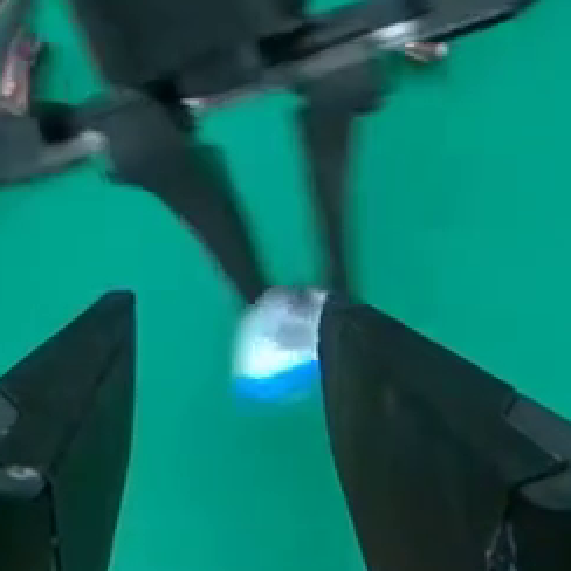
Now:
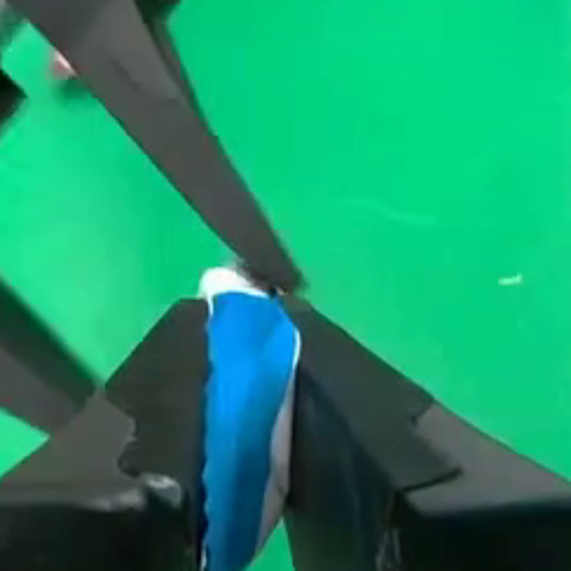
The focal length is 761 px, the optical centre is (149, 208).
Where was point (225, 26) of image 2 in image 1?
out of view
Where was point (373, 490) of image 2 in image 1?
on the gripper
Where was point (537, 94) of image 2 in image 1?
out of view
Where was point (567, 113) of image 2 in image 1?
out of view
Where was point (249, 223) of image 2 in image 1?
moved
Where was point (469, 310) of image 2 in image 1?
out of view
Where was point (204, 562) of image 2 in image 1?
on the gripper
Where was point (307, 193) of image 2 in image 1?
out of view
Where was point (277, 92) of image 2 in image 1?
out of view
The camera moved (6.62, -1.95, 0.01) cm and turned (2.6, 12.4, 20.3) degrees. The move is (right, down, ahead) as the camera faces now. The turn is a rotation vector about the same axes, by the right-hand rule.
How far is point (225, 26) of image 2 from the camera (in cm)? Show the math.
In image 1: out of view, so can't triangulate
Depth: about 48.8 cm
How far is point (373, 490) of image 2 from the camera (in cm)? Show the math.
In image 1: it moves with the camera, so can't triangulate
Depth: about 6.1 cm
